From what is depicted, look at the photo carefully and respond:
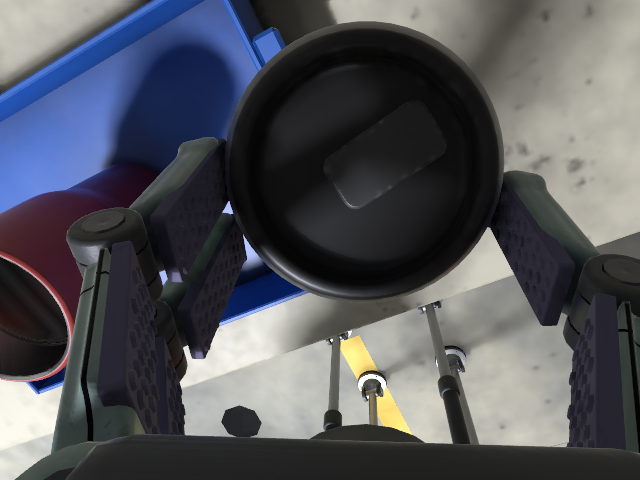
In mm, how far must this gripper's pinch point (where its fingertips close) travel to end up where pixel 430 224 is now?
21

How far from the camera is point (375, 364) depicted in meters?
1.489

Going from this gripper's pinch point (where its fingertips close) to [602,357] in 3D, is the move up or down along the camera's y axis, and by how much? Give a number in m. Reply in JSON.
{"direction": "down", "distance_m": 0.025}

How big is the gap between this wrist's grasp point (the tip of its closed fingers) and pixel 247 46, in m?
0.163

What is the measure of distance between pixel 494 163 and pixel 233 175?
7.2cm

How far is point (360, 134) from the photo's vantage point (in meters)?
0.127

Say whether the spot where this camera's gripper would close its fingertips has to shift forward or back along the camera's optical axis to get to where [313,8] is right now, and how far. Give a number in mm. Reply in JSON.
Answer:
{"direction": "forward", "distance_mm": 155}

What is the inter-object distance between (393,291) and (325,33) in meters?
0.074

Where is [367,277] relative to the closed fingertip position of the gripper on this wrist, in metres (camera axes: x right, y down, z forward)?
(0.002, 0.017, 0.003)

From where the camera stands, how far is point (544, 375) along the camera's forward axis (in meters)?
1.455

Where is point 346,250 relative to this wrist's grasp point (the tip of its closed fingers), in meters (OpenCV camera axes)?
(-0.004, 0.009, 0.005)

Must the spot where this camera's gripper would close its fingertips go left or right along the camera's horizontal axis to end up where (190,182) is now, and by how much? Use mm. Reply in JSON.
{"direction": "left", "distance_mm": 44}

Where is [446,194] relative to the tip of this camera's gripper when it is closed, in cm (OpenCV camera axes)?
(2.5, -0.8, -0.1)

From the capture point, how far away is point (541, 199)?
0.386 ft

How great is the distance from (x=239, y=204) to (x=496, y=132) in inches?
2.90

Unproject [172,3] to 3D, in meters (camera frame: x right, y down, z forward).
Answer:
(-0.083, -0.134, 0.253)

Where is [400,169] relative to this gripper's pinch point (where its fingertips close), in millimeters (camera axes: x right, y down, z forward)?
(11, -15, -4)

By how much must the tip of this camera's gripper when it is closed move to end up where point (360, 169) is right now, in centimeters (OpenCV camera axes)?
(0.0, -1.5, -0.3)

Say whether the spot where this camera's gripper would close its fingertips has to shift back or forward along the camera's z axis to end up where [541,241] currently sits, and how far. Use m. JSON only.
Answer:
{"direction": "back", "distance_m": 0.029}

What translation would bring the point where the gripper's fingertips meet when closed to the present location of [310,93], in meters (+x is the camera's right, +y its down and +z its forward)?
(-0.015, -0.037, -0.004)
